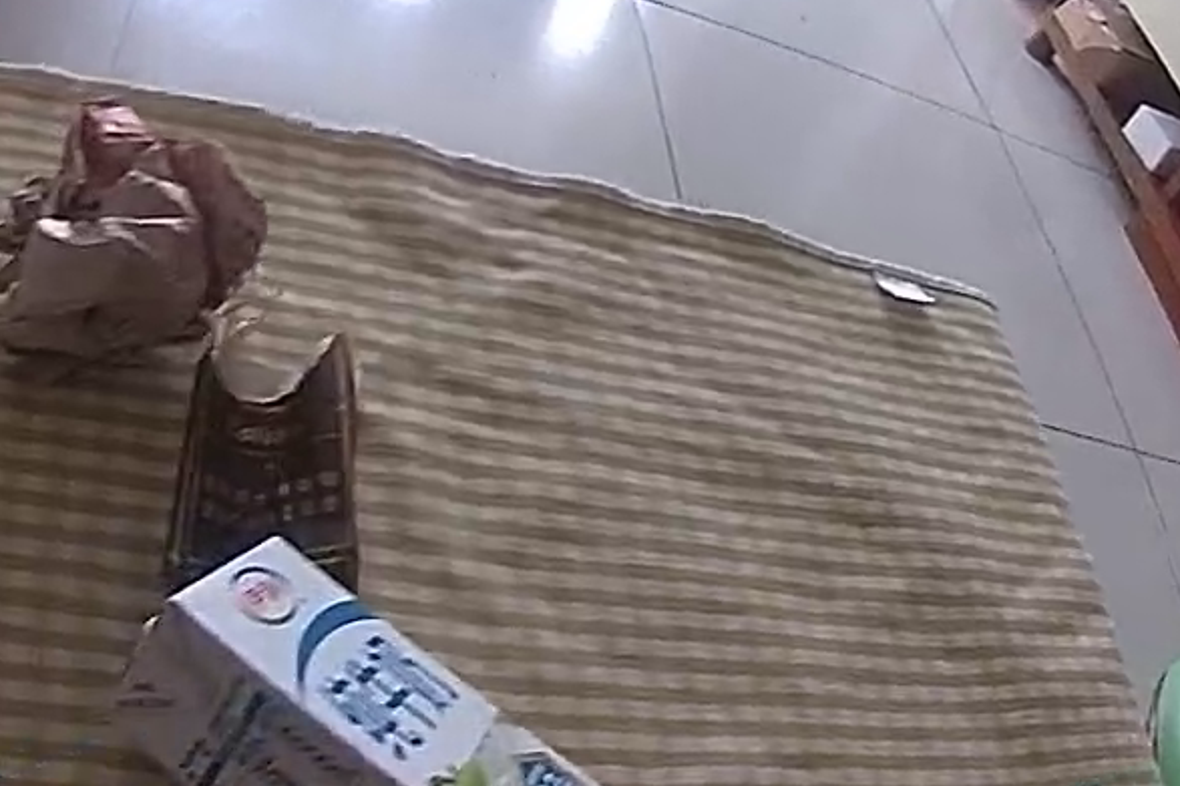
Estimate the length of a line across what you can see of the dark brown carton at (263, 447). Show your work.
True size ≈ 4.6 cm
Opposite edges: (182, 448), (357, 446)
Apparent size = √((357 − 182)² + (448 − 446)²) = 175 px
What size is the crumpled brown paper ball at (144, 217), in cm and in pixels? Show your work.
True size ≈ 7.3 cm
Opposite edges: (39, 358), (202, 141)
Apparent size = √((202 − 39)² + (358 − 141)²) = 271 px
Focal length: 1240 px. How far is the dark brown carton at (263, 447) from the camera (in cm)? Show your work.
Distance from the camera = focal length × true size ÷ apparent size = 1240 × 4.6 ÷ 175 = 32.6 cm
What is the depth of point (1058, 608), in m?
0.429
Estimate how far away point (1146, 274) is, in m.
1.611
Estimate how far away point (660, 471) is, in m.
0.397
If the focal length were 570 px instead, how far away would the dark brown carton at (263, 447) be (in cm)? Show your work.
Distance from the camera = focal length × true size ÷ apparent size = 570 × 4.6 ÷ 175 = 15.0 cm
